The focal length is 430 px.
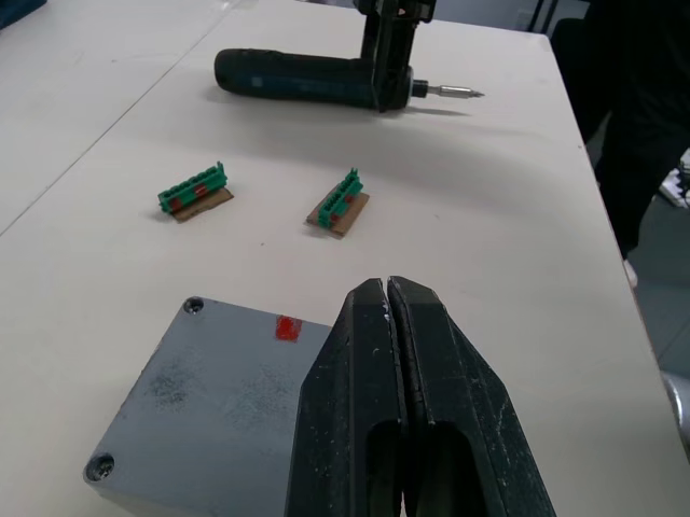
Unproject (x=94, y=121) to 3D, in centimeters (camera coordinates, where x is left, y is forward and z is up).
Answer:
(19.7, 32.7, 10.6)

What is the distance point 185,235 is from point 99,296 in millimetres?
58

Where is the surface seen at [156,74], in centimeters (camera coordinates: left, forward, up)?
(17.3, 38.3, 16.6)

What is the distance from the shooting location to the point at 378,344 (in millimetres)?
68

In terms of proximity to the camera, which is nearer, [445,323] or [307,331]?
[445,323]

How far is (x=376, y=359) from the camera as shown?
0.214 feet

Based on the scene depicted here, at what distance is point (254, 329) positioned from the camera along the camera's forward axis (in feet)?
0.50

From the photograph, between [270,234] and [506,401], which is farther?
[270,234]

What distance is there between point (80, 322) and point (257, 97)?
23.9 centimetres

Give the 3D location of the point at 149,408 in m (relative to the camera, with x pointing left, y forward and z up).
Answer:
(0.061, 0.130, -0.047)

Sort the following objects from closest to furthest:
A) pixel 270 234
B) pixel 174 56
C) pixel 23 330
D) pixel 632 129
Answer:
pixel 23 330 → pixel 270 234 → pixel 174 56 → pixel 632 129

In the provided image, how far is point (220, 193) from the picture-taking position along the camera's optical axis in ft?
0.90

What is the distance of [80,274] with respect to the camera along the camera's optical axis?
0.23 m

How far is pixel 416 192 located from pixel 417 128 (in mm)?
82

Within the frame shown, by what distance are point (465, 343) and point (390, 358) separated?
13 millimetres

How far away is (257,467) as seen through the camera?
120mm

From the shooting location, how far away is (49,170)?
0.28 meters

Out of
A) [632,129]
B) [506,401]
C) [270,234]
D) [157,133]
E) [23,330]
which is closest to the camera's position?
[506,401]

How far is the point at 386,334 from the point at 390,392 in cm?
1.1

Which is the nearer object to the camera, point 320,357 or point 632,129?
point 320,357

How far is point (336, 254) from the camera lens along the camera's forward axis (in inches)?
9.81

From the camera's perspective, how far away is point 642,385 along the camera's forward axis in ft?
0.68

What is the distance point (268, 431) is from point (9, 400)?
0.13 m
